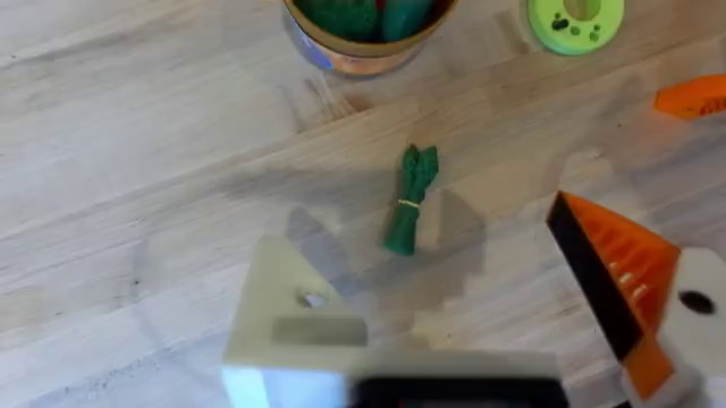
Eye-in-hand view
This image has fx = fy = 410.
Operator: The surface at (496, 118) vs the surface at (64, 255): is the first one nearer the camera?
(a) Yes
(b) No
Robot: b
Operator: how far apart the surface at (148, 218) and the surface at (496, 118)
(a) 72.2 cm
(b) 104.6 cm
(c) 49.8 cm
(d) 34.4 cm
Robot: d
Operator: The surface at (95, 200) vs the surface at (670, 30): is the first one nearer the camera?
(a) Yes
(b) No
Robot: a
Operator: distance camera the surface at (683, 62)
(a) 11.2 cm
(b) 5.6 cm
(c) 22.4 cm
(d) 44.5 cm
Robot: d
